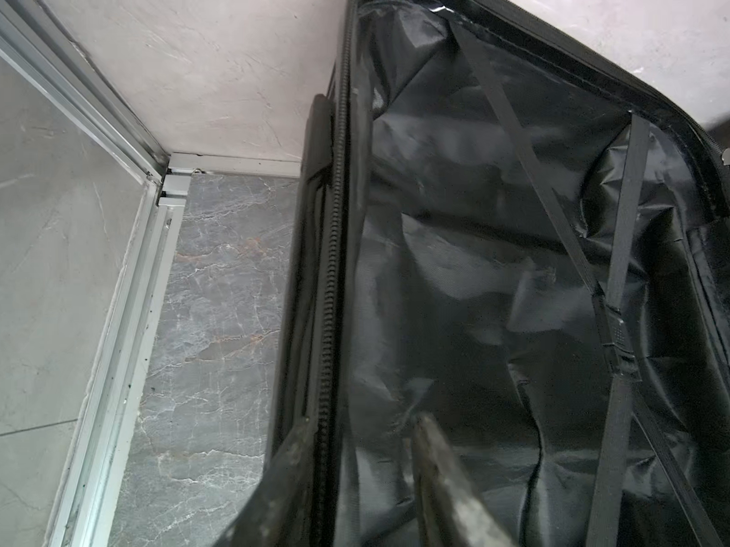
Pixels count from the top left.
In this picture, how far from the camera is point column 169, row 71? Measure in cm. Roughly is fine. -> 28 centimetres from the camera.
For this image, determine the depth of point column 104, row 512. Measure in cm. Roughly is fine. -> Approximately 28 centimetres.
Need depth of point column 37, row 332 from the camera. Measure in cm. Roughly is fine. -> The camera is 28 centimetres from point column 37, row 332.
